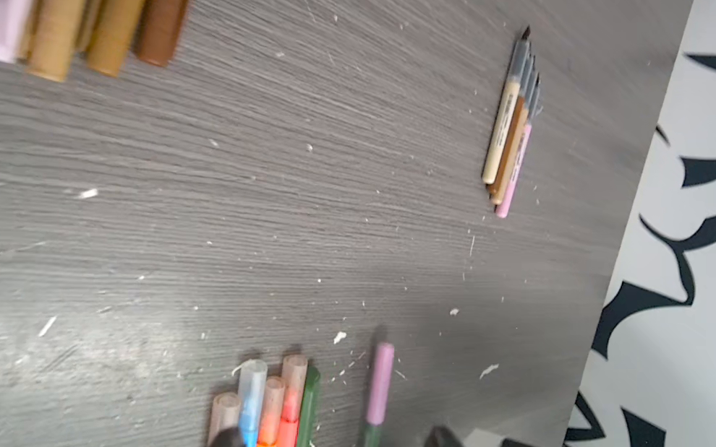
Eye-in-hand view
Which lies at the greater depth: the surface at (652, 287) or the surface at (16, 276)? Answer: The surface at (652, 287).
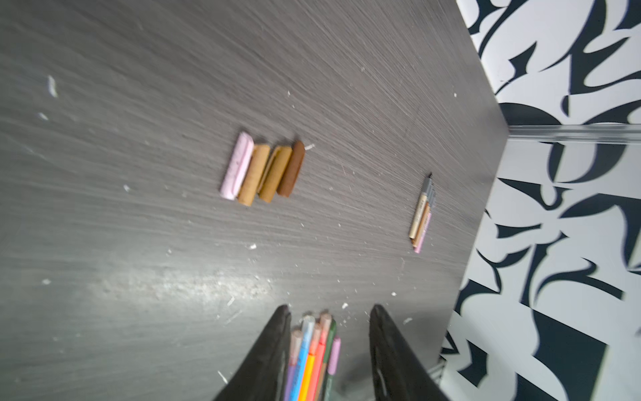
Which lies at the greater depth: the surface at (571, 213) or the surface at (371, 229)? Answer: The surface at (571, 213).
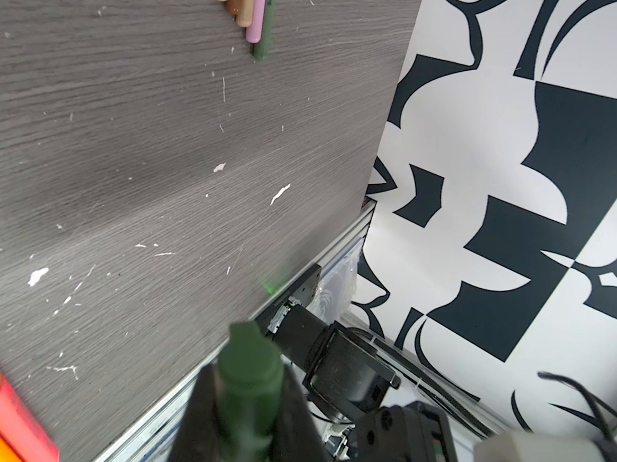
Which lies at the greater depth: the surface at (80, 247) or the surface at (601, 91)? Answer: The surface at (601, 91).
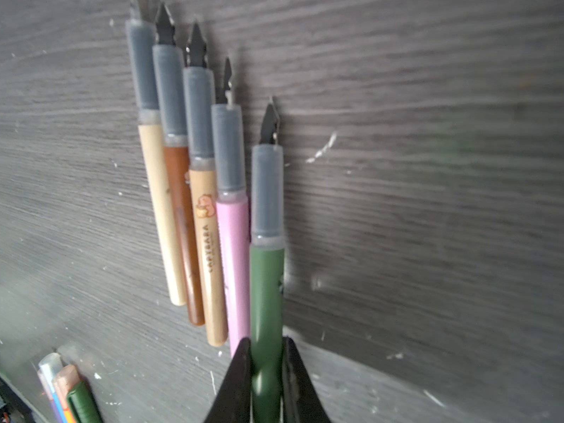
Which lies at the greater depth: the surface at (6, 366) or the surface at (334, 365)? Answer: The surface at (6, 366).
